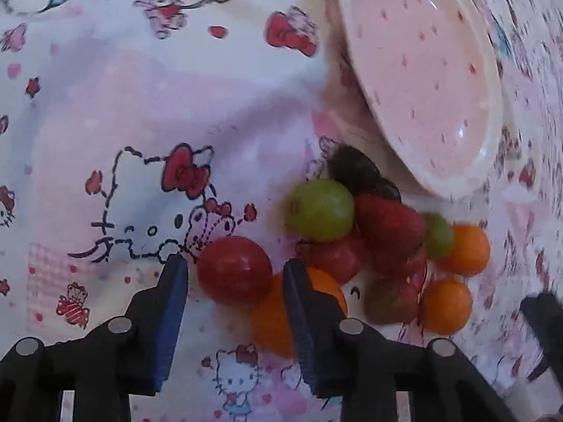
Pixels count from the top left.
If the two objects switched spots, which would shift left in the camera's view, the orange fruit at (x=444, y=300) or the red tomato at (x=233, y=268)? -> the orange fruit
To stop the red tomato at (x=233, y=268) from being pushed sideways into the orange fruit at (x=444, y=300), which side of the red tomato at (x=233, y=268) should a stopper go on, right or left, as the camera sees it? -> right
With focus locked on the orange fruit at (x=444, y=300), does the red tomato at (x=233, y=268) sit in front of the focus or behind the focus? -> in front of the focus
